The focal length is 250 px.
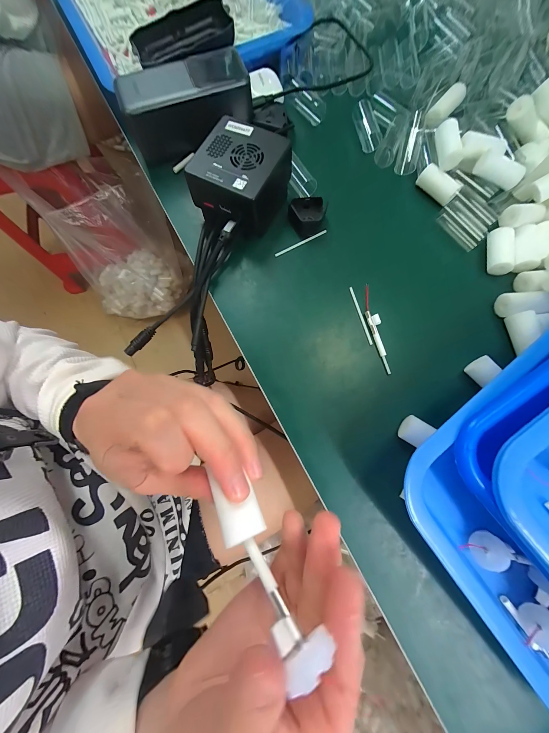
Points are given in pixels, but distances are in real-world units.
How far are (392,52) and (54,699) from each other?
729 millimetres

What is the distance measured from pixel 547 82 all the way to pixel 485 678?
0.527 m

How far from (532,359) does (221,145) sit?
29.9 centimetres

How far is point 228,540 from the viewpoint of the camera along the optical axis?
4.42 inches

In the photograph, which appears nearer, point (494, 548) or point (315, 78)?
point (494, 548)

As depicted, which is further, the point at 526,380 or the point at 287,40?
the point at 287,40

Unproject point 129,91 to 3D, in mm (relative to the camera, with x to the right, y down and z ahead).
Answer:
(-144, -272, 246)

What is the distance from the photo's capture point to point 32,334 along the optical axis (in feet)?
0.814

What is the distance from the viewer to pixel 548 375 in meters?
0.158

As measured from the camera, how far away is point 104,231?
649mm

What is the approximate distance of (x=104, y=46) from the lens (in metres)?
0.313

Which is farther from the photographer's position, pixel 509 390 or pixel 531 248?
pixel 531 248

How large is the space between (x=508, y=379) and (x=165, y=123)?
1.281ft

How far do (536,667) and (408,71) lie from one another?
564mm

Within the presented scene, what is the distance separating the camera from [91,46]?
0.269 metres

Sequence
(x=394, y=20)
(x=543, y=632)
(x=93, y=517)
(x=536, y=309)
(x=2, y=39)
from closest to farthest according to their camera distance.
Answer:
(x=543, y=632)
(x=536, y=309)
(x=93, y=517)
(x=394, y=20)
(x=2, y=39)

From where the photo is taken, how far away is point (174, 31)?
0.951 ft

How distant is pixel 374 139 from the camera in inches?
10.96

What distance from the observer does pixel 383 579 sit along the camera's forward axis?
18.9cm

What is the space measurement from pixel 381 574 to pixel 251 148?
0.370 m

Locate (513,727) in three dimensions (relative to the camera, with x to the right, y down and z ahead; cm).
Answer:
(16.2, 24.4, 16.8)

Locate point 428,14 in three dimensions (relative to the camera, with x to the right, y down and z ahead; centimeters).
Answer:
(20.2, -46.2, 32.6)

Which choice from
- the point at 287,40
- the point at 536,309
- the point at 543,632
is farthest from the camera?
the point at 287,40
